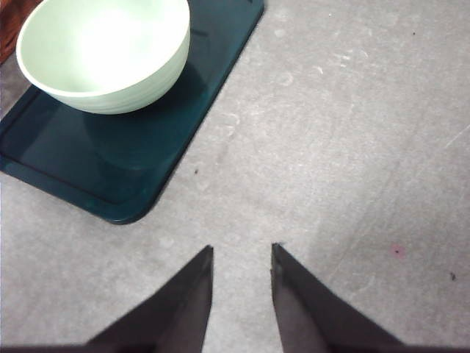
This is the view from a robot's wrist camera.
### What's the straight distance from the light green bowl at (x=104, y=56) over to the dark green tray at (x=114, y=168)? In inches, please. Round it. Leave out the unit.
4

